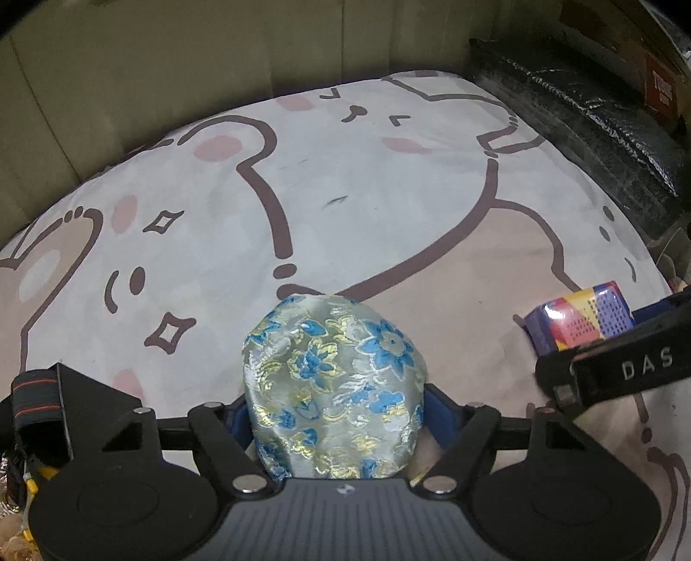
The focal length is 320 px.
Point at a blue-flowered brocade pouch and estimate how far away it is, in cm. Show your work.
Pixel: (334, 380)
Endpoints: (245, 388), (422, 385)
Size in the image = √((422 - 245)² + (388 - 385)²) = 177 px
Physical size ≈ 6.5 cm
Depth = focal length × physical size / size in the image = 320 × 6.5 / 177 = 11.8 cm
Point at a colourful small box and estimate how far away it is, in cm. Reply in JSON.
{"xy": [591, 314], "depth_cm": 15.5}
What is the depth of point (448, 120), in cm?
28.6
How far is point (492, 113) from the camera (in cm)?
30.9
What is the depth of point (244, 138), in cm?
25.2
